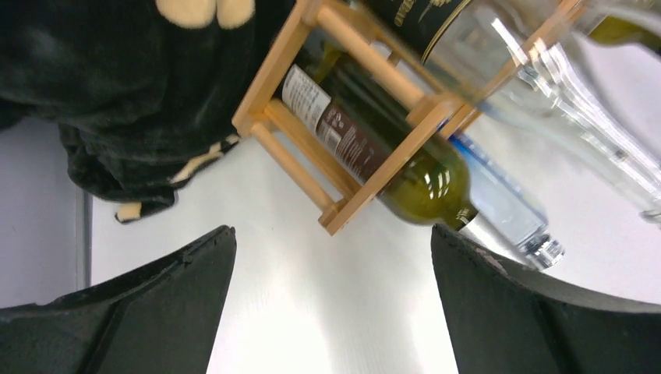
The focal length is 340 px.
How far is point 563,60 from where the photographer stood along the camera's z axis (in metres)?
0.213

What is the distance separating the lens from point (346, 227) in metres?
0.417

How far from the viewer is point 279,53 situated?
24.8 cm

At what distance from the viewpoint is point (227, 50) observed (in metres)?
0.308

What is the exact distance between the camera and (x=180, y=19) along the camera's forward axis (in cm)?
26.1

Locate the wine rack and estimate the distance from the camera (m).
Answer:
(275, 64), 0.254 m

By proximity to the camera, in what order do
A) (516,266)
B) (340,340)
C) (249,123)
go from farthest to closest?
(340,340) > (249,123) > (516,266)

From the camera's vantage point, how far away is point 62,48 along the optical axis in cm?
22.2

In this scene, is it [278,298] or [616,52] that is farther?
[616,52]

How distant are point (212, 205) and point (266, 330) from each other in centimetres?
16.3

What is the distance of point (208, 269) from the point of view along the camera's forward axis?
0.378 feet

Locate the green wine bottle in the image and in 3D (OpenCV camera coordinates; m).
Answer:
[413,183], at (0.059, -0.003, 0.257)

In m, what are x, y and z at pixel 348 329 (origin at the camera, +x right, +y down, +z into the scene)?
(0.015, 0.160, 0.379)

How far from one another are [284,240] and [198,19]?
0.811 ft

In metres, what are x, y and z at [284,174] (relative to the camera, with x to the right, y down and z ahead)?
(-0.067, -0.017, 0.435)

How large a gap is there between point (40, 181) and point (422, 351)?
0.485 m

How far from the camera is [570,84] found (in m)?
0.215

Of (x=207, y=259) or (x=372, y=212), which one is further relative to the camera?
(x=372, y=212)

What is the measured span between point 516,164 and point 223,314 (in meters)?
0.417
